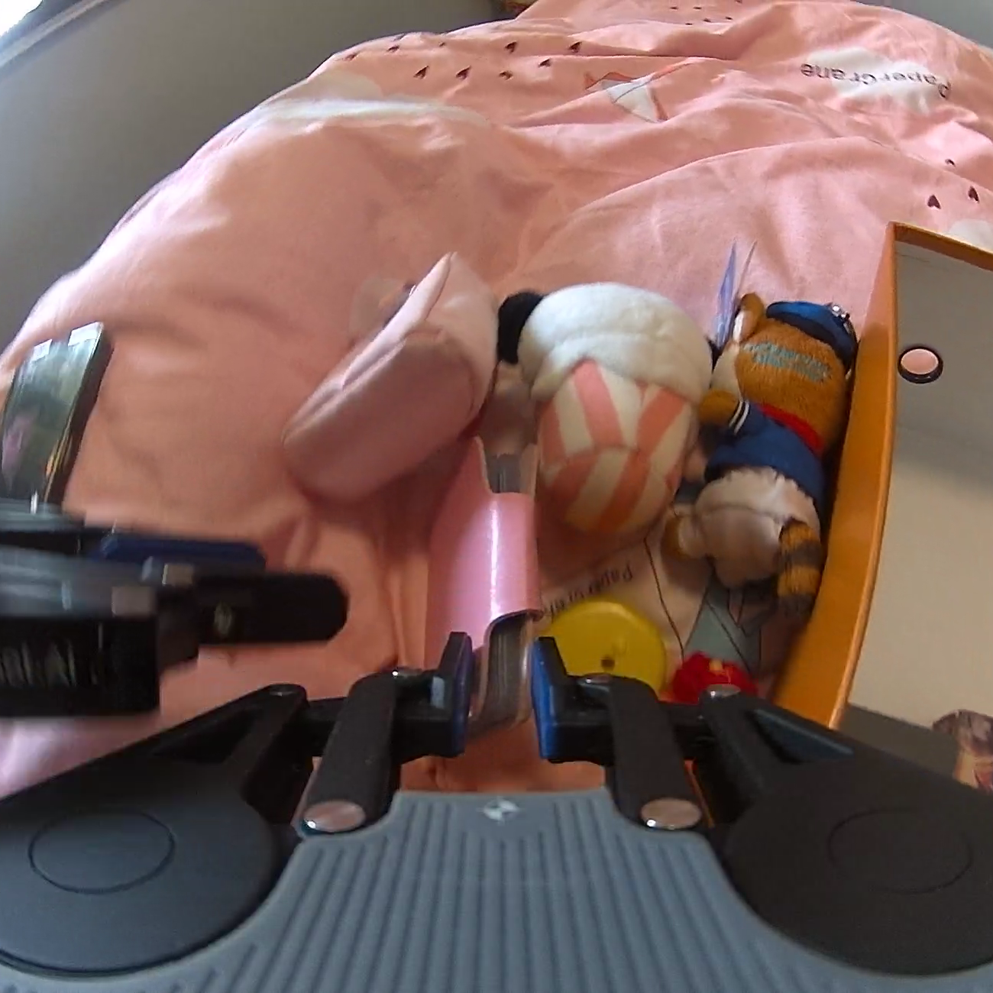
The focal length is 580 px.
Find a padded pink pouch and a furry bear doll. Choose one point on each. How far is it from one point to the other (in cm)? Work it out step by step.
Padded pink pouch: at (409, 391), depth ≈ 19.8 cm
Furry bear doll: at (774, 405), depth ≈ 20.4 cm
Gap across the image ≈ 13.9 cm
Depth gap = 20.4 - 19.8 = 0.6 cm
Distance = √(gap across the image² + depth gap²) = √(13.9² + 0.6²) = 13.9 cm
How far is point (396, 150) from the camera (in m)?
0.293
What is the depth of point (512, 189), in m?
0.322
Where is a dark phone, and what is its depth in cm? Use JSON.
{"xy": [53, 394], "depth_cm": 18.1}
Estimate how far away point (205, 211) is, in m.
0.225
